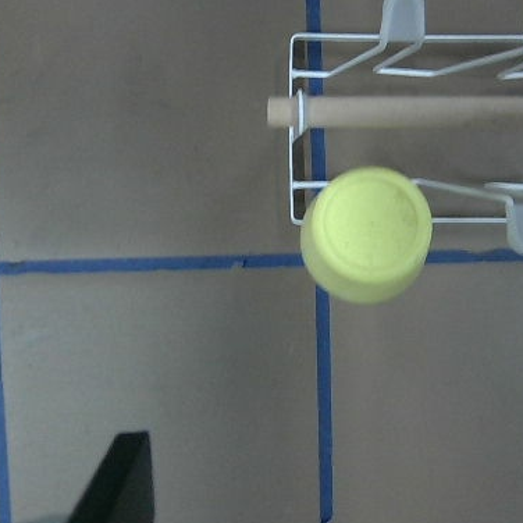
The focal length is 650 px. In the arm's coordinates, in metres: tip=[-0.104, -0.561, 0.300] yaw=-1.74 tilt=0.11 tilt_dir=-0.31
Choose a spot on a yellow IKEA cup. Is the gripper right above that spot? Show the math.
Yellow IKEA cup: at (366, 234)
Going straight down, the gripper lands at: (308, 291)
Gap right in the image ≈ 0.024 m
Gap up in the image ≈ 0.046 m
Image right, in the arm's axes = (cos(yaw), sin(yaw)) = (cos(-1.74), sin(-1.74)) = (-0.168, -0.986)
Image up, in the arm's axes = (-sin(yaw), cos(yaw)) = (0.986, -0.168)
Move = gap right * image right + gap up * image up = 0.024 * (-0.168, -0.986) + 0.046 * (0.986, -0.168) = (0.041, -0.031) m
Goal = tip + move = (-0.104, -0.561) + (0.041, -0.031) = (-0.063, -0.592) m
Distance to move = sqrt(0.041^2 + (-0.031)^2) = 0.051 m
Lined up (within 0.02 m)? 0.051 >= 0.02, so no
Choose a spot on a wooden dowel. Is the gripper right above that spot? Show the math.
Wooden dowel: at (326, 111)
Going straight down, the gripper lands at: (308, 291)
Gap right in the image ≈ 0.005 m
Gap up in the image ≈ 0.100 m
Image right, in the arm's axes = (cos(yaw), sin(yaw)) = (cos(-1.74), sin(-1.74)) = (-0.168, -0.986)
Image up, in the arm's axes = (-sin(yaw), cos(yaw)) = (0.986, -0.168)
Move = gap right * image right + gap up * image up = 0.005 * (-0.168, -0.986) + 0.100 * (0.986, -0.168) = (0.098, -0.022) m
Goal = tip + move = (-0.104, -0.561) + (0.098, -0.022) = (-0.006, -0.583) m
Distance to move = sqrt(0.098^2 + (-0.022)^2) = 0.100 m
Lined up (within 0.02 m)? 0.100 >= 0.02, so no
